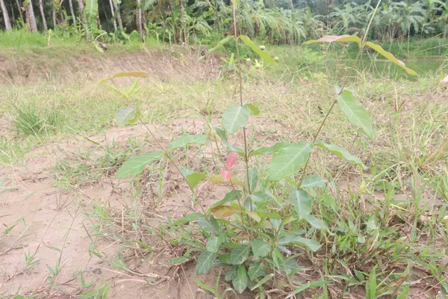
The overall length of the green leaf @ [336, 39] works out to 12 centimetres.
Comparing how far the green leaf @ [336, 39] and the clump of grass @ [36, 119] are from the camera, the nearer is the green leaf.
